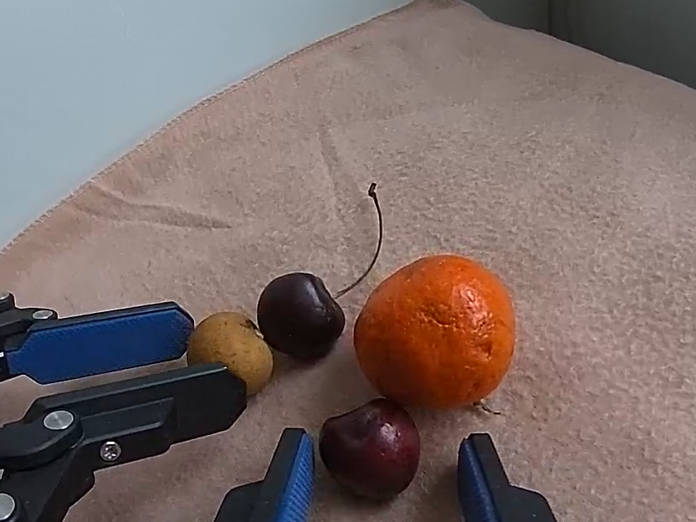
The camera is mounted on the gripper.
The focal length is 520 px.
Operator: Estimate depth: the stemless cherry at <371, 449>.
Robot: About 11.4 cm from the camera.
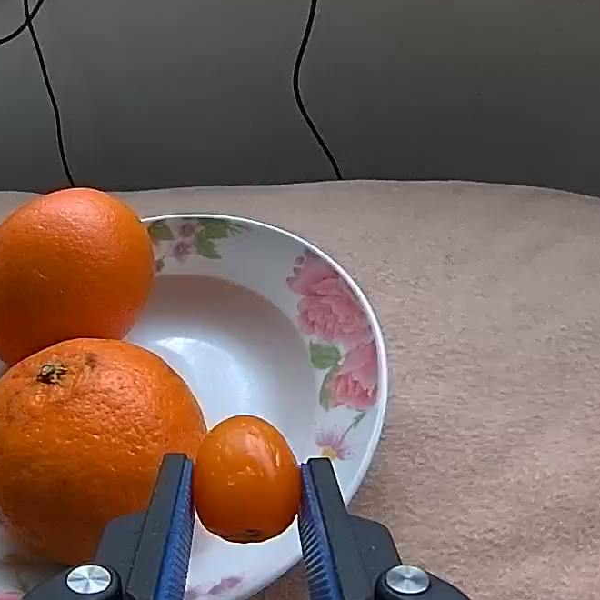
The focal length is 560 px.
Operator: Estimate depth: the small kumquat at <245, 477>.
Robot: About 10.9 cm from the camera.
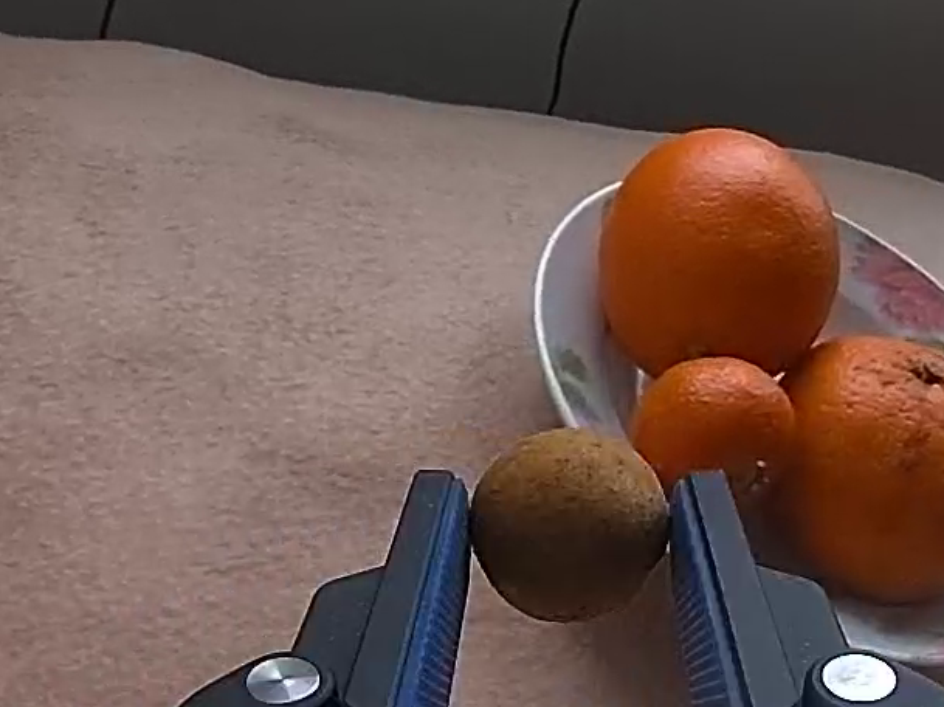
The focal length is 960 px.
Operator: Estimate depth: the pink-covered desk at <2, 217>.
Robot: About 22.3 cm from the camera.
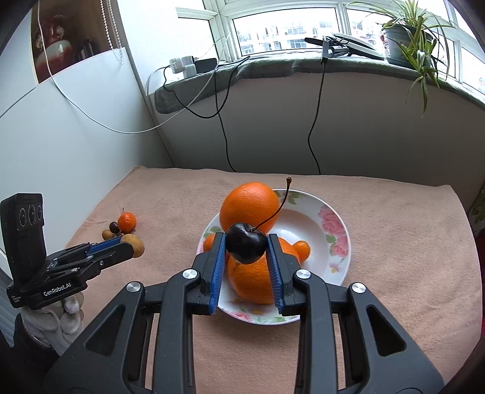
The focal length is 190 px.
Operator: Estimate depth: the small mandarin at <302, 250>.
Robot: About 18.8 cm from the camera.
